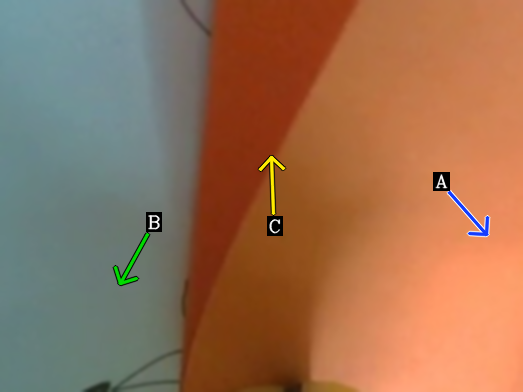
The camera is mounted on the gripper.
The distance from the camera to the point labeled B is 0.079 m.
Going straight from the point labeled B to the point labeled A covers 0.044 m.
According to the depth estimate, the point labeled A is 0.094 m from the camera.
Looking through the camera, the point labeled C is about 0.077 m away.
